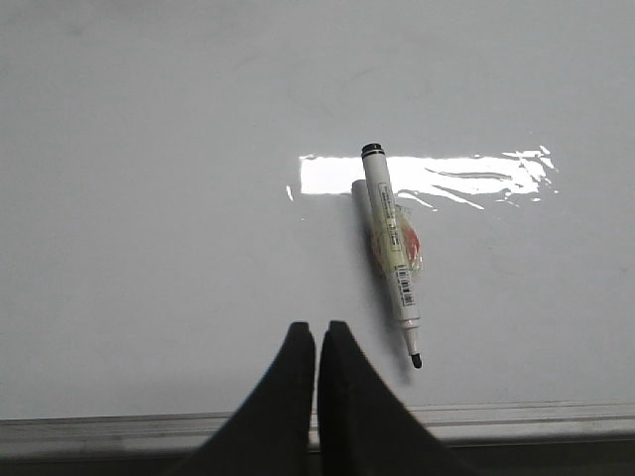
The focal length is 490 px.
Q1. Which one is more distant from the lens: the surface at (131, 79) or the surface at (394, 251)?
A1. the surface at (131, 79)

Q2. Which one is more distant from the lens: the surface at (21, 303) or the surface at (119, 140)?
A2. the surface at (119, 140)

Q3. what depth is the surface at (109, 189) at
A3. 31.5 cm

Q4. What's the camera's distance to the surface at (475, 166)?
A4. 34.6 cm

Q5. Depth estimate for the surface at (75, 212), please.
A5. 30.7 cm

